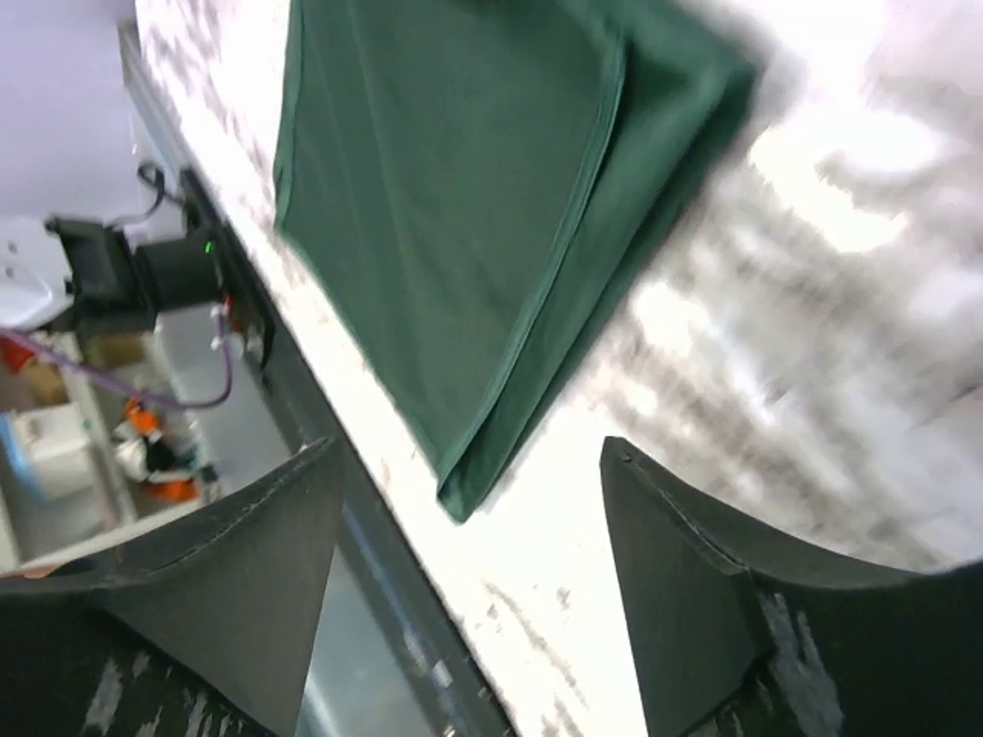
Relative to the photo, should the marble be pushed down or up so it arrives at the cloth at x=489, y=160?
Answer:
up
Where the cloth at x=489, y=160 is the reference, is the marble right or left of it in the photo?
Answer:
right
Is 80 mm forward too far, in the sense that the gripper's fingertips would go past the cloth at x=489, y=160?
Answer:
No
